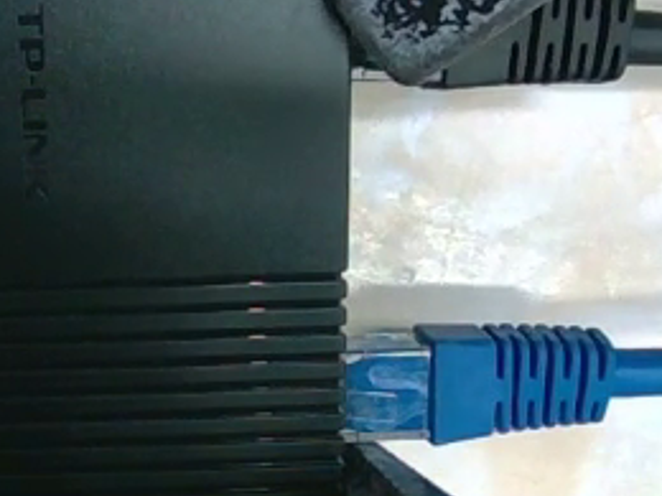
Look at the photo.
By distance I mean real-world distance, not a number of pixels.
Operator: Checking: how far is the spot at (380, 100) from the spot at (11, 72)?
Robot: ~5.4 cm
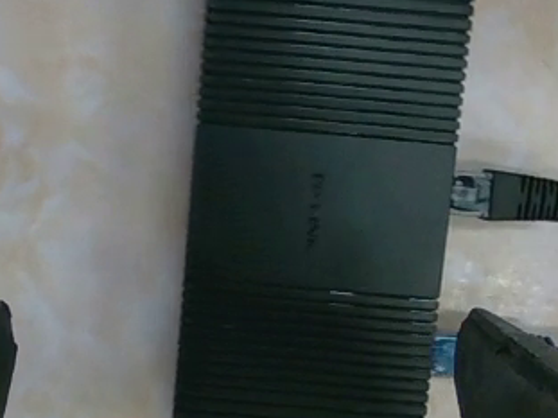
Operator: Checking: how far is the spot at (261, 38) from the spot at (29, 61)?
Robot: ~7.0 cm
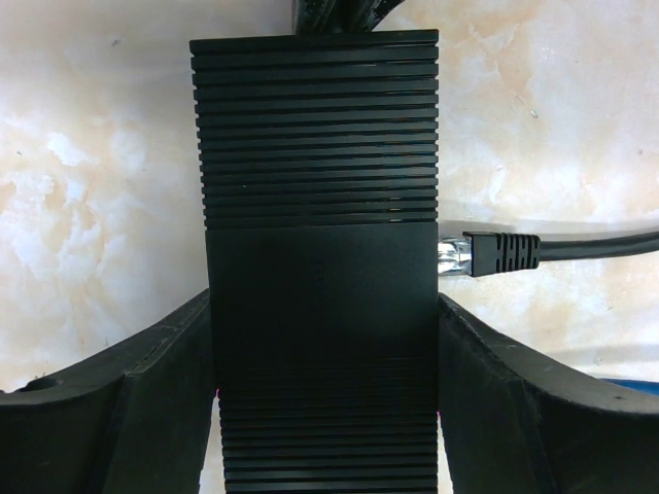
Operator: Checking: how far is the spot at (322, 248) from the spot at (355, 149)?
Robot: ~2.8 cm
